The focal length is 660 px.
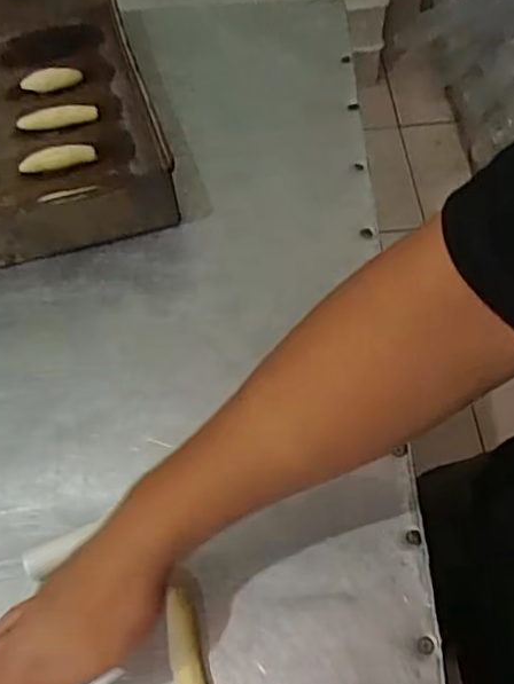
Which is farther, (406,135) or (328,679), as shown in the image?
(406,135)

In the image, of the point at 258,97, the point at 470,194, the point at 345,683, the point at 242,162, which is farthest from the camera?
the point at 258,97

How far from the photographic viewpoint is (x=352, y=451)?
1.046 ft

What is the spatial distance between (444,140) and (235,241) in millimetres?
1469

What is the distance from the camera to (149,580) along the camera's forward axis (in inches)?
12.44

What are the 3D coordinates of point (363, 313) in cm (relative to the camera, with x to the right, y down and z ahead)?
(4.8, -1.2, 30.3)

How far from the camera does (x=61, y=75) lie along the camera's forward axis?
0.68m

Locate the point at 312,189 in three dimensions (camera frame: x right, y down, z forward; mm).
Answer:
(49, -132, 600)

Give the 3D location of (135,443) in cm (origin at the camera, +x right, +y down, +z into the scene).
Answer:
(-8.4, 7.2, 45.7)

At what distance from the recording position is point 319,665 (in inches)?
14.67

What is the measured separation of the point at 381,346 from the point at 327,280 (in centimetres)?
24.4

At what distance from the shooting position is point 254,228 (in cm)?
57.2

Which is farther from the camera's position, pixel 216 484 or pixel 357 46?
pixel 357 46

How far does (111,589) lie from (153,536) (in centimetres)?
3.3

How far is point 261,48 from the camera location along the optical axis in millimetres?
707

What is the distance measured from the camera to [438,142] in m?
1.86

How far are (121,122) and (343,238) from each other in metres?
0.25

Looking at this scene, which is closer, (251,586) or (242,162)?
(251,586)

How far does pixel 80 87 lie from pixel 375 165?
1290mm

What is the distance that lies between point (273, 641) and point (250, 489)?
0.12 metres

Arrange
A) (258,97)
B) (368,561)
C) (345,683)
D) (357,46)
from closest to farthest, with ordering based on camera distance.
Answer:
(345,683) < (368,561) < (258,97) < (357,46)

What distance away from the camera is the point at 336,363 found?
12.06 inches

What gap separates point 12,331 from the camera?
51.5 centimetres
